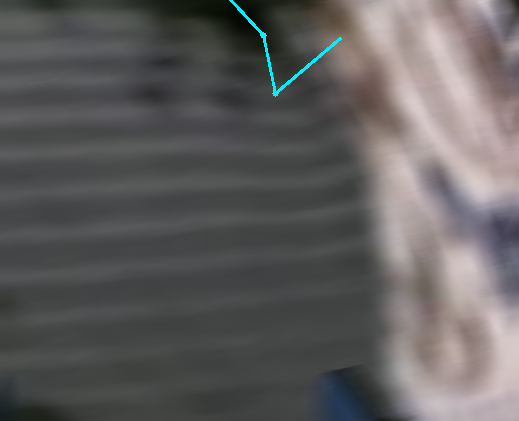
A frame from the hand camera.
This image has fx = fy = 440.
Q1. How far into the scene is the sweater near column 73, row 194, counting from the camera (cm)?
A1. 19

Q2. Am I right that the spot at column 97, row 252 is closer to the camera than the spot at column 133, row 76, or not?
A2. Yep

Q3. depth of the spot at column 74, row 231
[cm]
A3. 18

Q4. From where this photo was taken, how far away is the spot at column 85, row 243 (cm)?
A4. 18

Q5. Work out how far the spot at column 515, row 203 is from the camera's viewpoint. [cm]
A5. 29

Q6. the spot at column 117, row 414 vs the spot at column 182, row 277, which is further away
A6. spot at column 182, row 277

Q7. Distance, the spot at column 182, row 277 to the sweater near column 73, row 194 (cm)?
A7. 6

